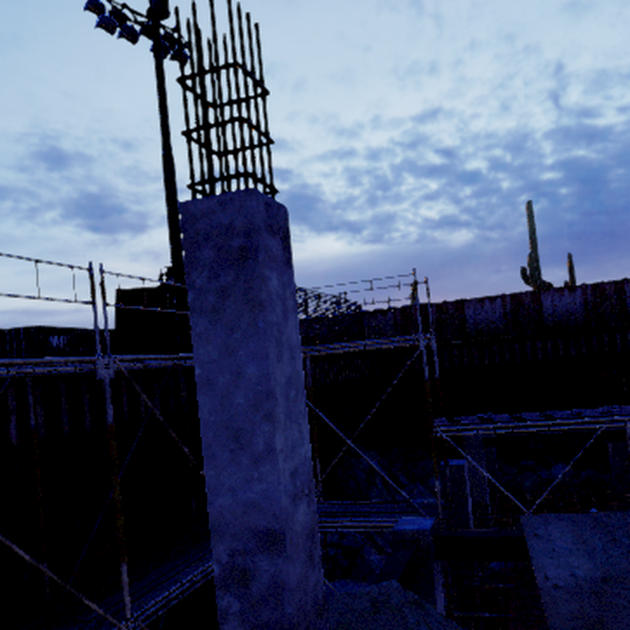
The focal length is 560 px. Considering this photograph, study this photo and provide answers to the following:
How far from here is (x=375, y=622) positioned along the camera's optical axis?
5.78 metres

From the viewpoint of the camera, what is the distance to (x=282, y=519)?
3.83 meters

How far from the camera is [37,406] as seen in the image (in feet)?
30.4

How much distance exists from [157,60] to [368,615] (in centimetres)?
1554

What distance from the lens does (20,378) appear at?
923 cm

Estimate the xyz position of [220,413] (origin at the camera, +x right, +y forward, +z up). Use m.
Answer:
(-0.68, 4.06, -0.73)

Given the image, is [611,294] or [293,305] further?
[611,294]

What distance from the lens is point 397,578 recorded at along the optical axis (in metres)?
6.94

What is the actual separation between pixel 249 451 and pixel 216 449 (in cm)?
27

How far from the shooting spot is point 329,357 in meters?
22.4

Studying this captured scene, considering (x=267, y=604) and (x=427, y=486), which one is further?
(x=427, y=486)

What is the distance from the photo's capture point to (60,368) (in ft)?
25.4

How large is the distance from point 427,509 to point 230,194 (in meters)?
10.3

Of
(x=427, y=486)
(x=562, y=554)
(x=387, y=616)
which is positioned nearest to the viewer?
(x=387, y=616)

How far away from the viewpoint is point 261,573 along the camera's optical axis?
3.87 m

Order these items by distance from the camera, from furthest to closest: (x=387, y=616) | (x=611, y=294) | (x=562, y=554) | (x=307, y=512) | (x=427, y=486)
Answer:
1. (x=611, y=294)
2. (x=427, y=486)
3. (x=562, y=554)
4. (x=387, y=616)
5. (x=307, y=512)

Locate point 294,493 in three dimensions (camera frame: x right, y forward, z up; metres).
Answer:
(-0.14, 4.04, -1.33)

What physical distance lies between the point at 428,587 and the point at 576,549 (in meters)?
2.37

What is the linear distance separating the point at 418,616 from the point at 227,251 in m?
4.45

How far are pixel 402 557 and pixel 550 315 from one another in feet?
70.4

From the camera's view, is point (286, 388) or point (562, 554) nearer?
point (286, 388)

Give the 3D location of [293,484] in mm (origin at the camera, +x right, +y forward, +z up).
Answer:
(-152, 4033, -1260)

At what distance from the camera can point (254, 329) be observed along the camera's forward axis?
3.99 meters
